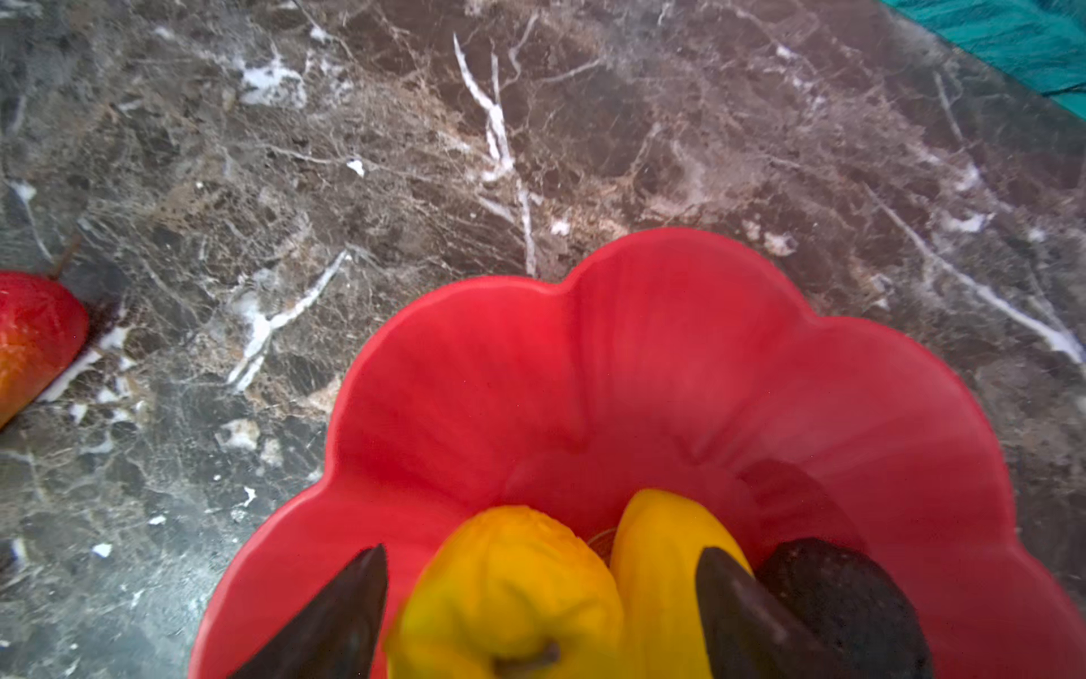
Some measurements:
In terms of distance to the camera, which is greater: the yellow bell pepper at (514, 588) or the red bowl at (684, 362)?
The red bowl
